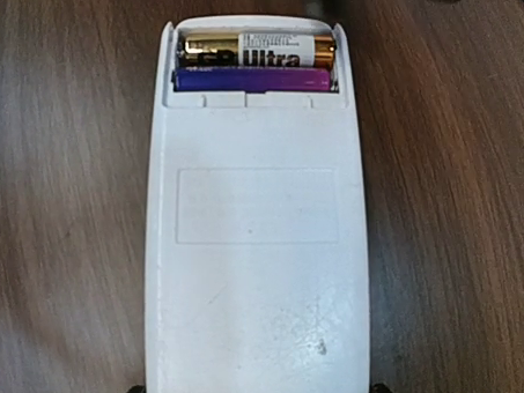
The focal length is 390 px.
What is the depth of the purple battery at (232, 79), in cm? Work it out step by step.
Actual size ≈ 4.1 cm
Endpoints: (174, 79), (330, 79)
Size in the image = 330 - 174 = 156 px
Distance from the camera = focal length · actual size / size in the image = 390 · 4.1 / 156 = 10.2 cm
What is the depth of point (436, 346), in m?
0.104
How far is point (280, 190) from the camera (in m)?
0.091
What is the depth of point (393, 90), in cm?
12.0
